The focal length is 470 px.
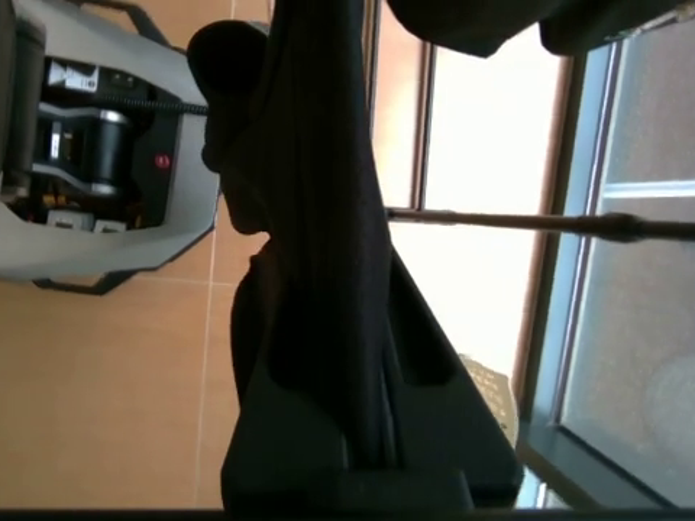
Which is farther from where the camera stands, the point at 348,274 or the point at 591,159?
the point at 591,159

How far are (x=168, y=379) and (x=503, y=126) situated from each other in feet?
3.776

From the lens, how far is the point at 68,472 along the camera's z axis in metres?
1.234

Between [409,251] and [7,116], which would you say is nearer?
[7,116]

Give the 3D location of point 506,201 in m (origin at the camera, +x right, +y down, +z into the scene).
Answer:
(0.437, -0.162, 1.336)

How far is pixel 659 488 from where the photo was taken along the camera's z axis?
117.6 cm

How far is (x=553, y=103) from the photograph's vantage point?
4.330 feet

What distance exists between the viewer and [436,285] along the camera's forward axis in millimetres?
1338

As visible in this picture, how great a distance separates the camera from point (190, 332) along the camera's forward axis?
1238mm

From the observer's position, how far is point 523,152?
1.325 metres

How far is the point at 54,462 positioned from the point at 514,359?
135.5cm

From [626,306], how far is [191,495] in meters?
1.312

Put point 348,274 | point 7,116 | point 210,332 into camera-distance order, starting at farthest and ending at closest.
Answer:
point 210,332, point 7,116, point 348,274

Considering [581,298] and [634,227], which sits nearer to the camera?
[634,227]

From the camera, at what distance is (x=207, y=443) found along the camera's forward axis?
4.242ft

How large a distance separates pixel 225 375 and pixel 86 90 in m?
0.789

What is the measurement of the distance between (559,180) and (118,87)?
115.2 centimetres

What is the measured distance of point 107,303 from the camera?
1.185 m

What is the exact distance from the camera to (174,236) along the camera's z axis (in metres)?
0.978

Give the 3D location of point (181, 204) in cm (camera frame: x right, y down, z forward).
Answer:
(-35.5, -11.8, 96.9)

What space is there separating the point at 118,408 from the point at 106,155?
719 millimetres

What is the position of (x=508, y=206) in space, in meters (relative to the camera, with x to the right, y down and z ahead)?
(0.446, -0.150, 1.340)

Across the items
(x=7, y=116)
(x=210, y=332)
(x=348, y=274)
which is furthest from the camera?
(x=210, y=332)
